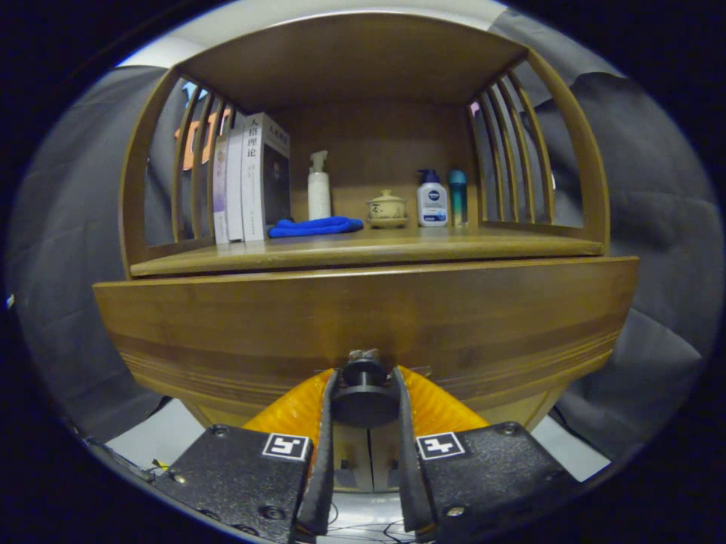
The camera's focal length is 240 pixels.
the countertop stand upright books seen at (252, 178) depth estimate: 0.339 m.
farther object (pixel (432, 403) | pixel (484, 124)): Pixel (484, 124).
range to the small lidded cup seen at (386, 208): 0.431 m.
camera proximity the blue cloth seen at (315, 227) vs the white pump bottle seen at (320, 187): The blue cloth.
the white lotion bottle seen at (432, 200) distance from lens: 0.462 m.
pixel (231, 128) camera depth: 0.353 m.
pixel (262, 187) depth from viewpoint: 0.355 m.
